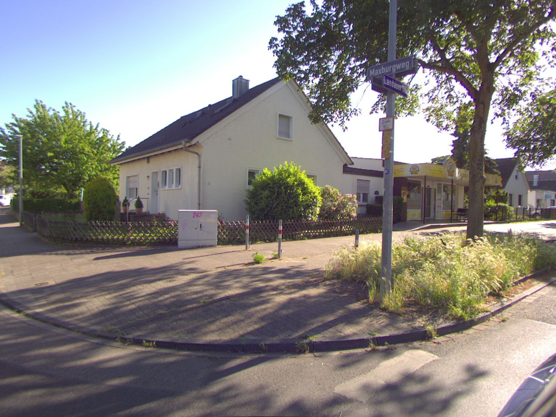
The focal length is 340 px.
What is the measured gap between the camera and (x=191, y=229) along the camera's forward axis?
9917mm

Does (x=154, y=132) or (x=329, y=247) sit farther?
(x=154, y=132)

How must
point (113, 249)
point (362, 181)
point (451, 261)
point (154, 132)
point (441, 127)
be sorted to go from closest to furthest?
point (451, 261), point (113, 249), point (441, 127), point (362, 181), point (154, 132)

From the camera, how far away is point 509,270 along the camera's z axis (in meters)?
6.65

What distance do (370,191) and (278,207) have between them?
32.2ft

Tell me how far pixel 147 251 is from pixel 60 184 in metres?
18.6

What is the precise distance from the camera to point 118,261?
26.1ft

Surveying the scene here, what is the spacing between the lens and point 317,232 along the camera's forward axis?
13238mm

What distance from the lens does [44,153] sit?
69.9 feet

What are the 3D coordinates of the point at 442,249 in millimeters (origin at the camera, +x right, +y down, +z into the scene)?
(3716, 892, 7966)

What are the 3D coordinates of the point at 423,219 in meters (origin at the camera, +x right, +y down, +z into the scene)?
(8.77, 0.65, 21.19)

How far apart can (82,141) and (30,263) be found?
18.2 metres

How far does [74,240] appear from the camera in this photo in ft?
33.5

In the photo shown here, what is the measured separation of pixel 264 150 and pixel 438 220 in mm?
12509

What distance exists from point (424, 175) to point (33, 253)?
19.7 meters

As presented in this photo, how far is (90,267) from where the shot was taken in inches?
291

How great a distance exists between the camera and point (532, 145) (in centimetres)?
2283

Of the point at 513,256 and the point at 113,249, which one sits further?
the point at 113,249

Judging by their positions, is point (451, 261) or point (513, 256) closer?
point (451, 261)

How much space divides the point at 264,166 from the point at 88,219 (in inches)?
292

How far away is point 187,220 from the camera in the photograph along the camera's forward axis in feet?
32.3

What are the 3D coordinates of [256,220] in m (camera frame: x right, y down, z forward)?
(-0.86, 0.46, 13.50)

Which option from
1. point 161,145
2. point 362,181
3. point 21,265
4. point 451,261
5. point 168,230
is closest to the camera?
point 451,261
